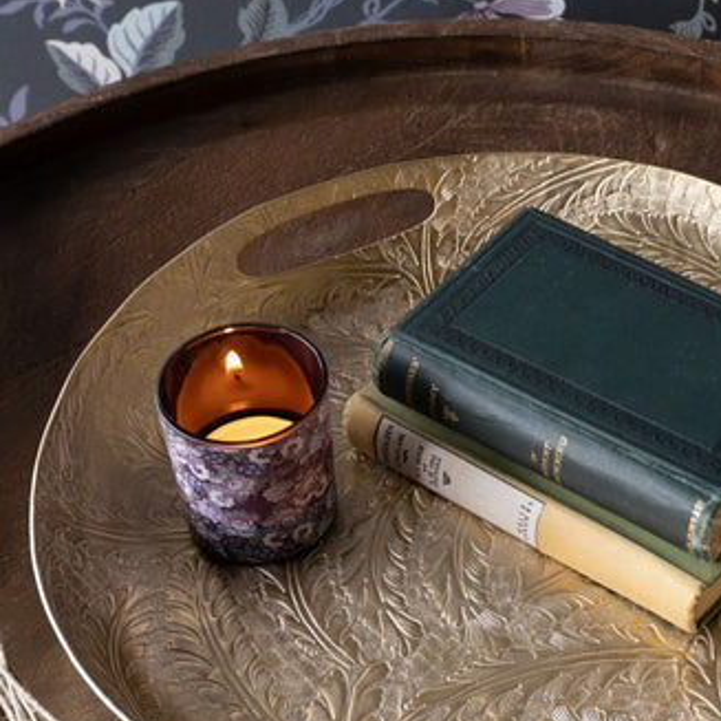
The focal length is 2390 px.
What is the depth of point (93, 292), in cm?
106.9
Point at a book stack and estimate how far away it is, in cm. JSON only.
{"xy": [609, 413], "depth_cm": 91.9}
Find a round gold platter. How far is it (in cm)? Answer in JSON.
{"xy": [468, 611], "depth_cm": 93.5}
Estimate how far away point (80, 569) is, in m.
0.94
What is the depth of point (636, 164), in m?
1.09
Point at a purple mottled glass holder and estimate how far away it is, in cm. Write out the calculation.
Location: (261, 470)
Opposite edges: (232, 325), (270, 563)
Span in pixels = √((270 − 232)² + (563 − 325)²) = 241 px
Physical span ≈ 9.5 cm
Distance from the camera = focal length × physical span / span in pixels = 2390 × 9.5 / 241 = 94.2 cm
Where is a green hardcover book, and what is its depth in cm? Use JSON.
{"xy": [583, 521], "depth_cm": 92.6}
